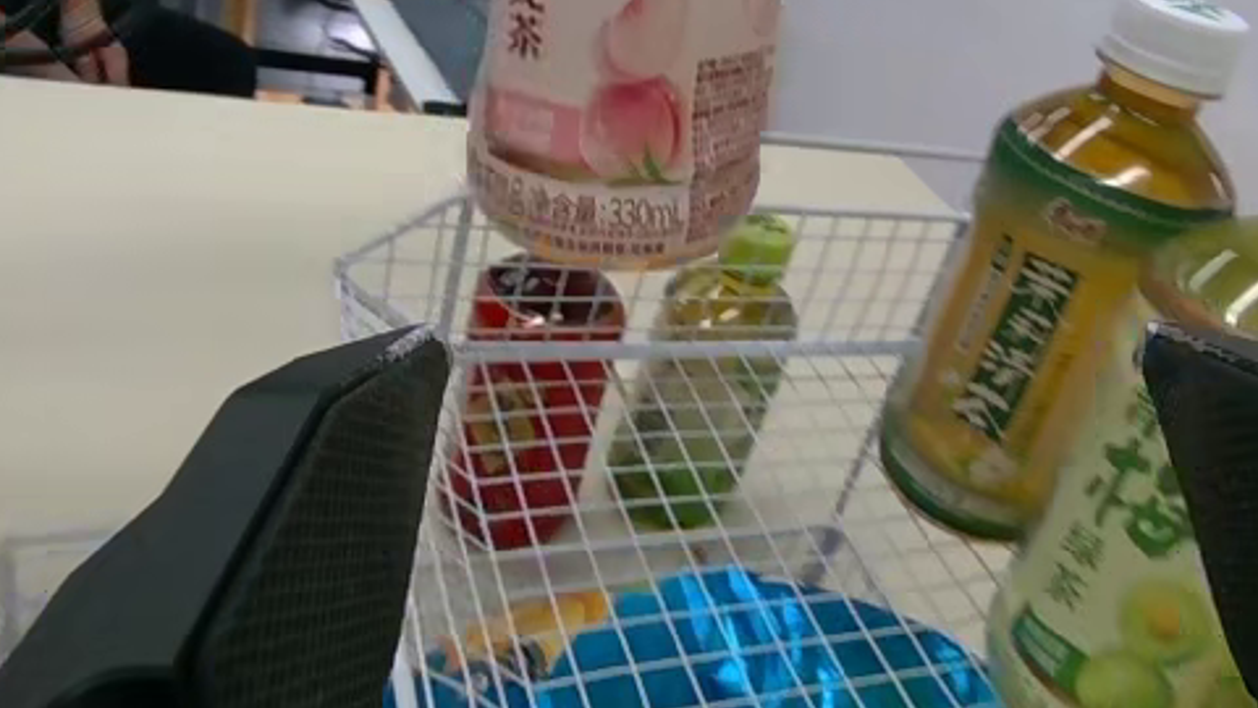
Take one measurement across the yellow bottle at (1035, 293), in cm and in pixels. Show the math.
Real span: about 15.4 cm
Endpoints: (908, 497), (1215, 9)
Span in the image = sqrt((1215 - 908)^2 + (497 - 9)^2) = 577 px
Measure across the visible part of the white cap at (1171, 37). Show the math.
Real span: about 3.1 cm
Endpoints: (1115, 15), (1237, 64)
Span in the image = sqrt((1237 - 1115)^2 + (64 - 15)^2) = 131 px
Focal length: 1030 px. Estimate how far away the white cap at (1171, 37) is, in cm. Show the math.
Depth = focal length * real span / span in the image = 1030 * 3.1 / 131 = 24.4 cm
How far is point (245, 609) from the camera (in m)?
0.059
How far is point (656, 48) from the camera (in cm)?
19.5
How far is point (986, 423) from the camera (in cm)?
27.9
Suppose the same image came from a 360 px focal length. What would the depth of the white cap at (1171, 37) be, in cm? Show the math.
Depth = focal length * real span / span in the image = 360 * 3.1 / 131 = 8.5 cm
